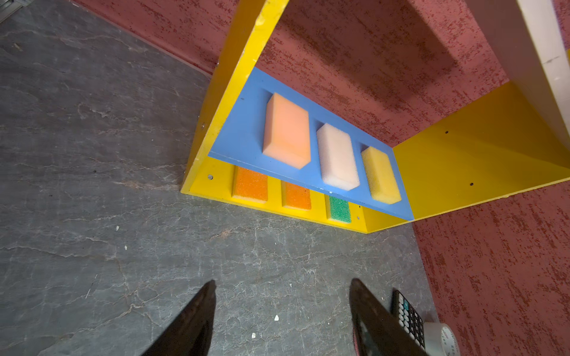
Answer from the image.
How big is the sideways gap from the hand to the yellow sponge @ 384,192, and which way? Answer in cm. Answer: 21.0 cm to the right
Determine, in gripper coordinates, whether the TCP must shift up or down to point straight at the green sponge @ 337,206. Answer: down
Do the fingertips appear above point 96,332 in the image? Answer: yes
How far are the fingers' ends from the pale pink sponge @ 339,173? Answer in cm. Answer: 27.0 cm
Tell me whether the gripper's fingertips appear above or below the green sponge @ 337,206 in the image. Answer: below
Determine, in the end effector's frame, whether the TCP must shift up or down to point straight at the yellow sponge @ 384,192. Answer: down
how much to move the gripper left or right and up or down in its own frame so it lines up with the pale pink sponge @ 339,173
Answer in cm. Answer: 10.0 cm to the right and 6.0 cm down
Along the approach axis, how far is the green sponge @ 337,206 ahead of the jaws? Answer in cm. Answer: 36.8 cm
